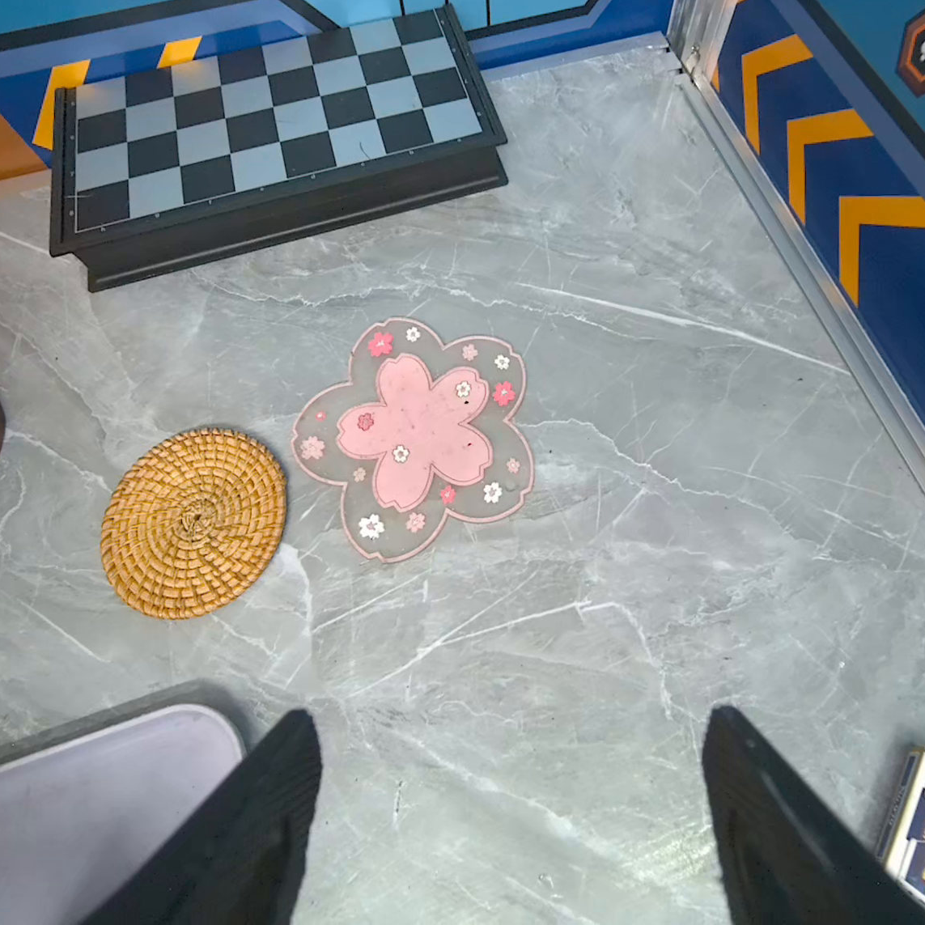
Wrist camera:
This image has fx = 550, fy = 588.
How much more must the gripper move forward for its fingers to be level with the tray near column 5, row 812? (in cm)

10 centimeters

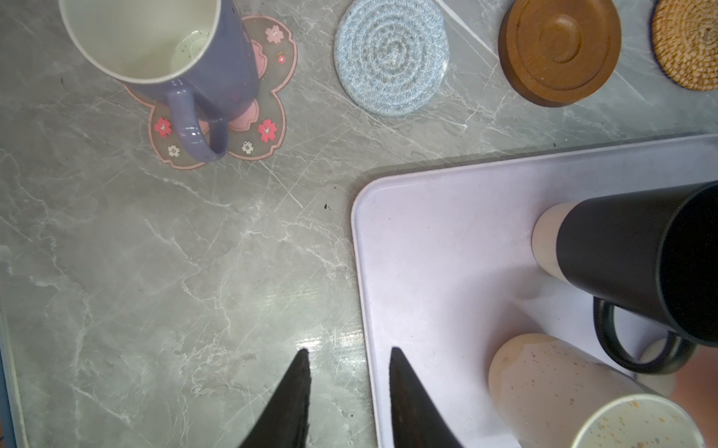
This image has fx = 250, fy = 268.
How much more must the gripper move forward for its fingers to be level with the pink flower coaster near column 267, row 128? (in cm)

18 centimeters

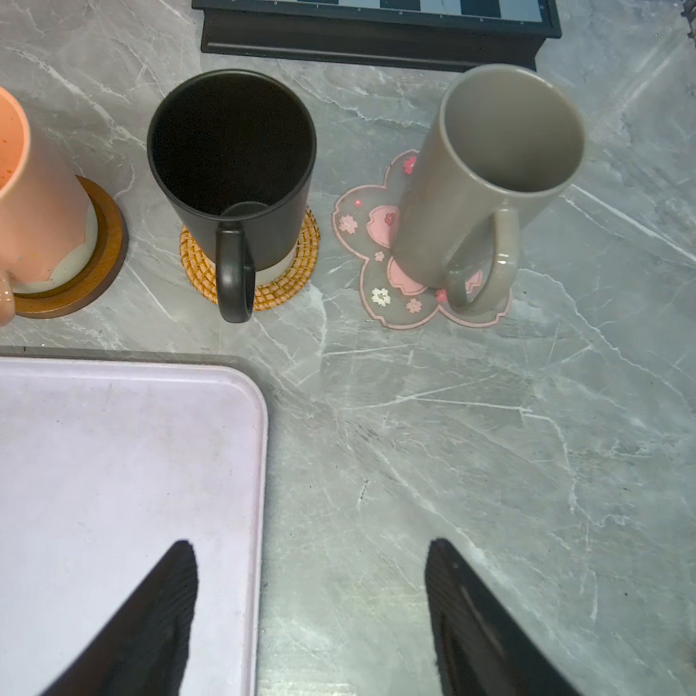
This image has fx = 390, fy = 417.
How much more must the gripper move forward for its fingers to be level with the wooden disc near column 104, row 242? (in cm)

23 centimeters

